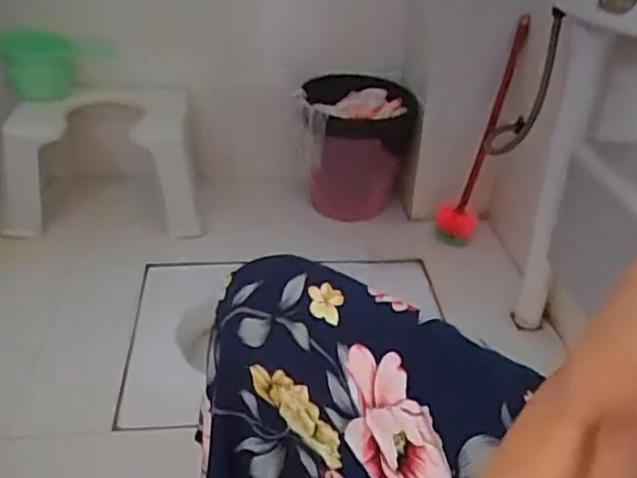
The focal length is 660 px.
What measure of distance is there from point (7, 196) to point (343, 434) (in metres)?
1.276

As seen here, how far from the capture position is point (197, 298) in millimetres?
1630

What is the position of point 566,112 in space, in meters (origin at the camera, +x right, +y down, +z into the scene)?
(0.421, -0.215, 1.094)

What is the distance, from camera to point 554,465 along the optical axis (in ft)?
1.038

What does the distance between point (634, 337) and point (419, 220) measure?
4.232 ft

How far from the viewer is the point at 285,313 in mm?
478

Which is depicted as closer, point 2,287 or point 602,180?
point 602,180

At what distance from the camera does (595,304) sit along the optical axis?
1.022m

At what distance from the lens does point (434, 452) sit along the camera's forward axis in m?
0.431

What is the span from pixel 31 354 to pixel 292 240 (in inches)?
30.13

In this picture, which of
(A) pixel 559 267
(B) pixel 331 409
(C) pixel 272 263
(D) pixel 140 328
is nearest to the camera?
(B) pixel 331 409

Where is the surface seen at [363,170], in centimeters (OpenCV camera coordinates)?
(10.3, -15.6, 148.8)

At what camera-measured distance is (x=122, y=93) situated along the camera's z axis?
1531 mm

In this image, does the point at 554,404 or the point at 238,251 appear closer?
the point at 554,404

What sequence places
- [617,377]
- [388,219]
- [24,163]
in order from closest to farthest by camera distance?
[617,377] → [24,163] → [388,219]

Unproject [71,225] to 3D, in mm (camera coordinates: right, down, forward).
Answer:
(-576, -30, 1578)

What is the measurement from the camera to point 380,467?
45.0 centimetres

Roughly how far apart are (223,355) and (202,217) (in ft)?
3.532

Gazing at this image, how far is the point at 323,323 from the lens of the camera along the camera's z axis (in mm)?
469

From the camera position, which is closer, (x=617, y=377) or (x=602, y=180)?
(x=617, y=377)

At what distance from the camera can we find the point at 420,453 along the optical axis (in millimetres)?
442

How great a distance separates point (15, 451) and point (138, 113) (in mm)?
741

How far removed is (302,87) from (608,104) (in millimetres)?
694
